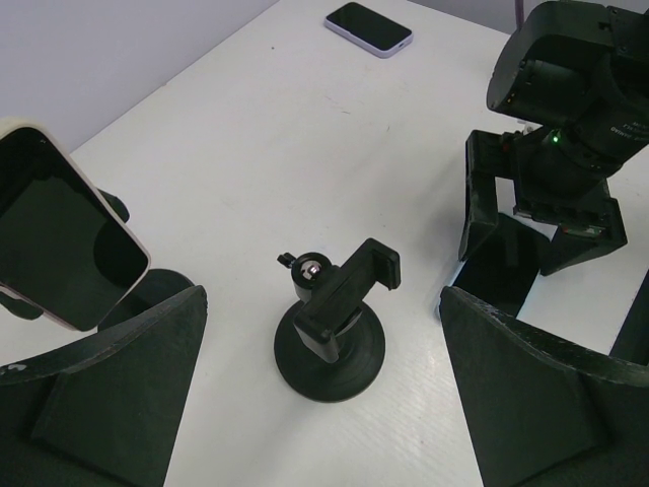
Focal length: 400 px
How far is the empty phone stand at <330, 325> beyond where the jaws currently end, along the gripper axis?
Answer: The empty phone stand at <330, 325>: 0.029 metres.
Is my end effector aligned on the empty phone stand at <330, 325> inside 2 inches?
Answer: no
